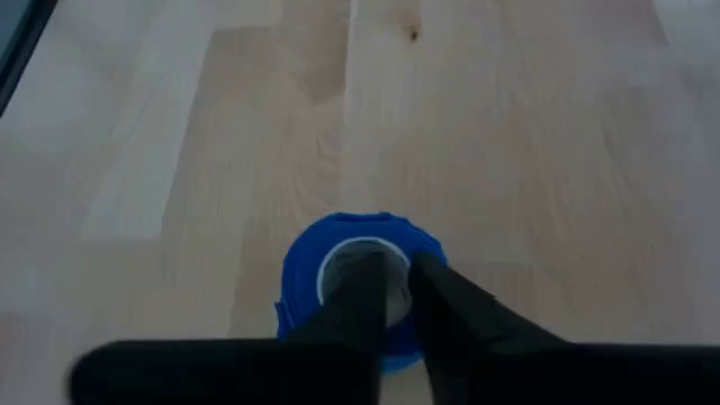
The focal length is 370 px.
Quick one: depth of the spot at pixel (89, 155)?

It's roughly 19.0 centimeters from the lens.

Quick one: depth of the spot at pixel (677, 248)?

It's roughly 14.7 centimeters from the lens.

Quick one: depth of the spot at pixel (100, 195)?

It's roughly 18.1 centimeters from the lens.

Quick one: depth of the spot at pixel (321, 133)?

It's roughly 18.2 centimeters from the lens.

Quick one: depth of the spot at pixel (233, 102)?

It's roughly 19.4 centimeters from the lens.

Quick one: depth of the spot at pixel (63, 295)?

It's roughly 16.4 centimeters from the lens.

